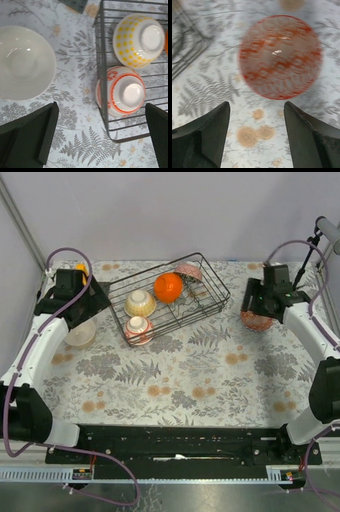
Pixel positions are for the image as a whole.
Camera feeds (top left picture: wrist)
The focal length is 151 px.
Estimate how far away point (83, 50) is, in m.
0.328
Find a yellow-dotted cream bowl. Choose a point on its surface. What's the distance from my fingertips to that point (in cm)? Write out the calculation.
Where the fingertips would meet: pixel (100, 104), depth: about 14.9 cm
Yellow-dotted cream bowl: pixel (138, 40), depth: about 28.7 cm
Ahead = object depth - fingertip depth = 28.7 - 14.9 = 13.8 cm
Right of the fingertips: about 7.1 cm
Down from the fingertips: about -10.5 cm
Straight-line distance = sqrt(ahead^2 + right^2 + down^2) = sqrt(13.8^2 + 7.1^2 + (-10.5)^2) = 18.7 cm
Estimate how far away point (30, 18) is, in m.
0.287
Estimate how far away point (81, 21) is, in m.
0.319
